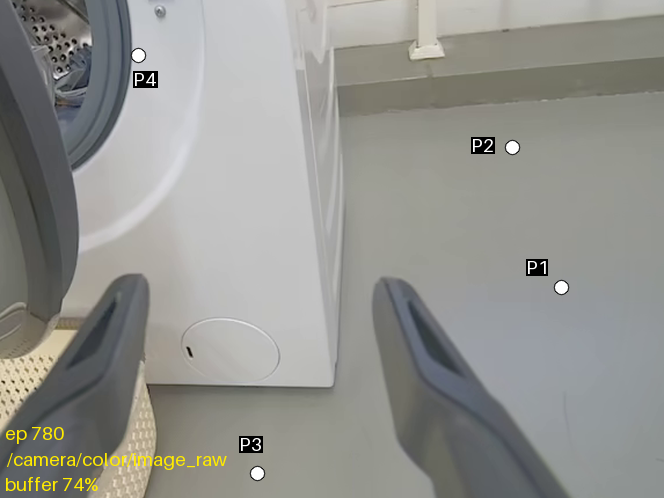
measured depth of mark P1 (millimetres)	771
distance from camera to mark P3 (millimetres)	583
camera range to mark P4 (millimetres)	425
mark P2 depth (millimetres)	1091
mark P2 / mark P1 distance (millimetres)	398
